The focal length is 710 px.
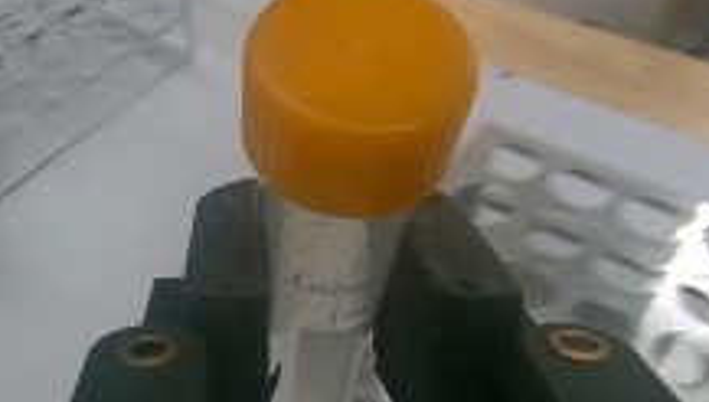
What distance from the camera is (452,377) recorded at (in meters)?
0.075

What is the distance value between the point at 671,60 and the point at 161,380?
44.8 cm

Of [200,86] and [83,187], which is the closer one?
[83,187]

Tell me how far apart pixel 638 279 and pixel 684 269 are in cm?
1.4

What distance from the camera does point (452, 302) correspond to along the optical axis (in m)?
0.072

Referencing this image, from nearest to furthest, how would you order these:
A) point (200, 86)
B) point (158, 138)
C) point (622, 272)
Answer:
point (622, 272)
point (158, 138)
point (200, 86)

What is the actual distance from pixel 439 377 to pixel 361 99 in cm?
3.3

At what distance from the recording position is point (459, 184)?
0.236 m

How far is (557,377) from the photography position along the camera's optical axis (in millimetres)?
68

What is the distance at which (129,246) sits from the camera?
307 millimetres

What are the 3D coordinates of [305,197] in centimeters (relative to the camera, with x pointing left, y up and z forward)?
(0.4, 0.0, 6.1)

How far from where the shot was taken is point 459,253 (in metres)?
0.080

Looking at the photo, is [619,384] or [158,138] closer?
[619,384]

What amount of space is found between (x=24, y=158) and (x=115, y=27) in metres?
0.099

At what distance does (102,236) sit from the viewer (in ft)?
1.016

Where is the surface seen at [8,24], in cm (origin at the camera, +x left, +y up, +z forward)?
(15.2, 7.8, 30.1)

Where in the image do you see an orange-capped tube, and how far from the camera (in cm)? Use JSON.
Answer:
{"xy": [347, 165], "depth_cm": 5.7}

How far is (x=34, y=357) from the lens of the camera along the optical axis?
0.869ft
